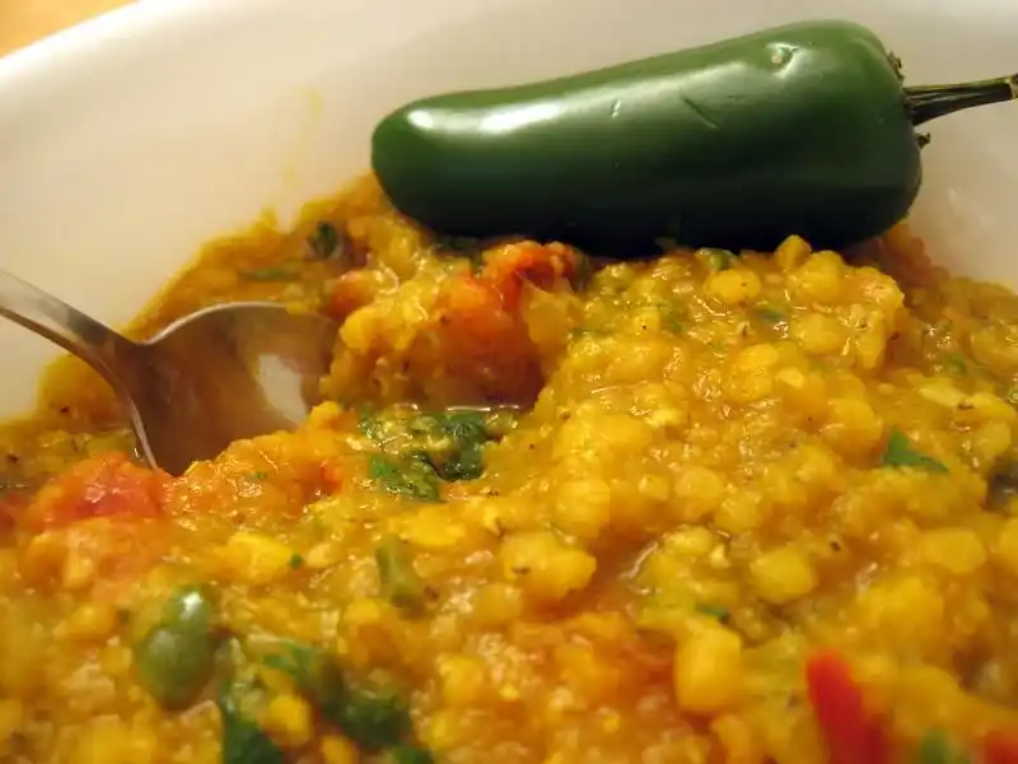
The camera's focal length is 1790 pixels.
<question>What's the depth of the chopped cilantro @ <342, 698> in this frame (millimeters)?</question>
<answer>188 millimeters</answer>
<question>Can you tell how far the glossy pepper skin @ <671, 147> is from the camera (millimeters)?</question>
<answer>234 millimeters</answer>
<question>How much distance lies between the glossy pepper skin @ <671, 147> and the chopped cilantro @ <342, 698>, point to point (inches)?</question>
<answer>3.5 inches</answer>
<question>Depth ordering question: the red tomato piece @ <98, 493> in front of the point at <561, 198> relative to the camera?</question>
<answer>yes</answer>
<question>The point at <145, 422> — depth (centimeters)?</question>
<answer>23.3 centimeters</answer>
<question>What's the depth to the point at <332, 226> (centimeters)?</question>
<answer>26.0 centimeters</answer>
